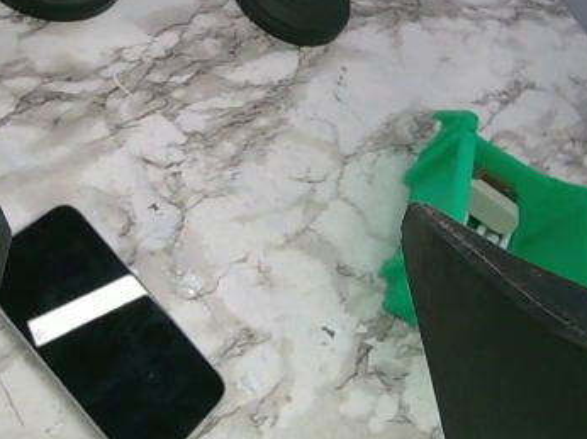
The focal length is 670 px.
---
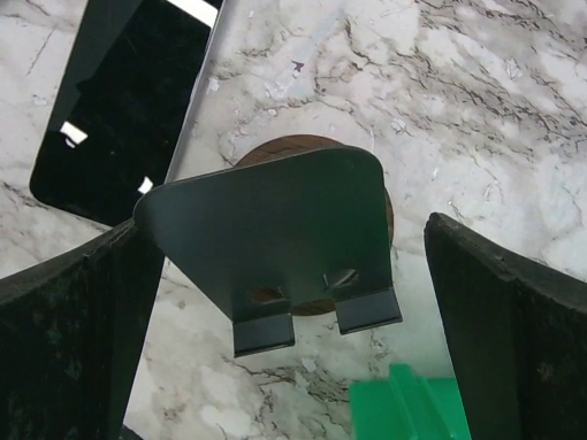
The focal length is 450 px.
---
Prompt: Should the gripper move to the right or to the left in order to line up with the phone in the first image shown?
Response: left

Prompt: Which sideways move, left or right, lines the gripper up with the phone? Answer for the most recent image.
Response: left

